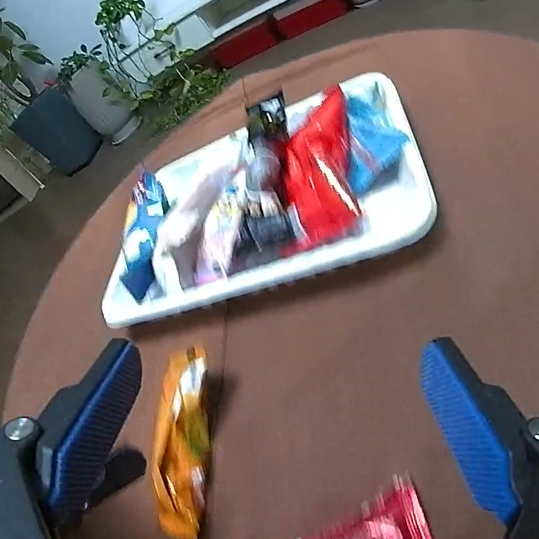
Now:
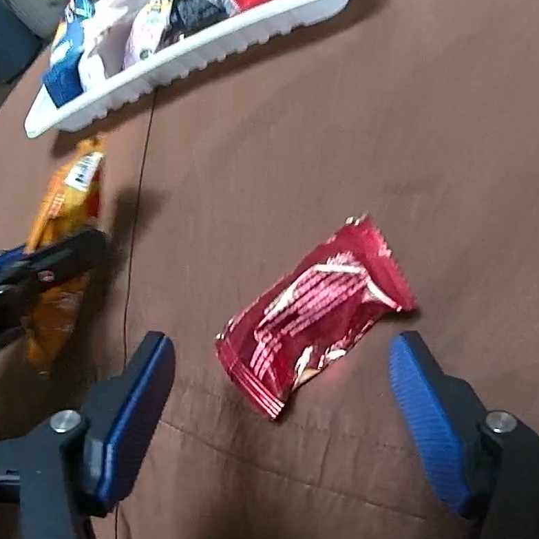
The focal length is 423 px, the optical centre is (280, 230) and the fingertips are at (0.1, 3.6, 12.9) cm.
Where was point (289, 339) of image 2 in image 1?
out of view
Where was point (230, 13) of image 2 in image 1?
[298, 239]
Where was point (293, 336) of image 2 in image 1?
out of view
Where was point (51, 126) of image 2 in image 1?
[129, 320]
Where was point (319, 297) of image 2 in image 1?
out of view
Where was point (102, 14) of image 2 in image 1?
[175, 222]
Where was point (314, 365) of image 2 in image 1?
out of view
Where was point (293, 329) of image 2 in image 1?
out of view
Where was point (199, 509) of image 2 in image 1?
out of view
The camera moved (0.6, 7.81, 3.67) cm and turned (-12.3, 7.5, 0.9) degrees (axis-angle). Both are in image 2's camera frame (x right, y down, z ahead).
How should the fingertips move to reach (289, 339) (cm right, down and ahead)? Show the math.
Match in image 1: out of view, so can't triangulate
Estimated depth ≈ 12.5 cm
Right of the camera = (x − centre x) × depth / focal length = (289 − 280) × 12.5 / 423 = 0.3 cm
Down from the camera = (y − centre y) × depth / focal length = (339 − 230) × 12.5 / 423 = 3.2 cm
Offset = (right, down, depth) − fingertips = (0.3, 3.2, 12.5) − (0.1, 3.6, 12.9) = (0.2, -0.4, -0.4) cm
Between the fingers? yes
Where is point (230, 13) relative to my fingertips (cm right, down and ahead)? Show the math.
Match in image 1: (298, 239)
Lens distortion: too large to triangulate
Estimated depth ≈ 23.6 cm
Right of the camera ≈ -3.1 cm
Down from the camera ≈ -13.4 cm
Offset = (right, down, depth) − fingertips = (-3.1, -13.4, 23.6) − (0.1, 3.6, 12.9) = (-3.2, -17.0, 10.7) cm
Between the fingers? no
